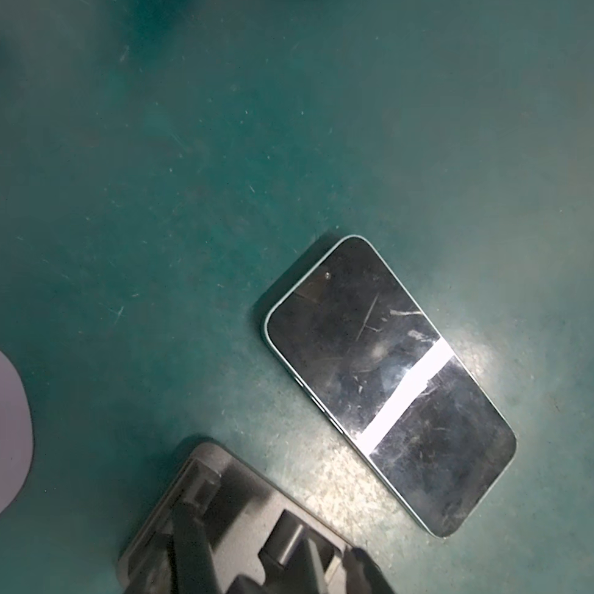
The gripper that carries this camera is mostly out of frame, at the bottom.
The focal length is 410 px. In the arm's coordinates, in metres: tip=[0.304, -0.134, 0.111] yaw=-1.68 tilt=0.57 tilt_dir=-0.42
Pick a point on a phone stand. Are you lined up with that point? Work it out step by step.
Phone stand: at (218, 479)
Spot straight below the gripper: (255, 580)
Error right in the image ~ 0.001 m
Error up in the image ~ 0.001 m
Image right, in the arm's axes = (cos(yaw), sin(yaw)) = (cos(-1.68), sin(-1.68)) = (-0.109, -0.994)
Image up, in the arm's axes = (-sin(yaw), cos(yaw)) = (0.994, -0.109)
Move = error right * image right + error up * image up = 0.001 * (-0.109, -0.994) + 0.001 * (0.994, -0.109) = (0.001, -0.001) m
New position = tip + move = (0.304, -0.134) + (0.001, -0.001) = (0.305, -0.135) m
Length of the move = sqrt(0.001**2 + (-0.001)**2) = 0.001 m
Lined up (within 0.02 m)? 0.001 < 0.02, so yes
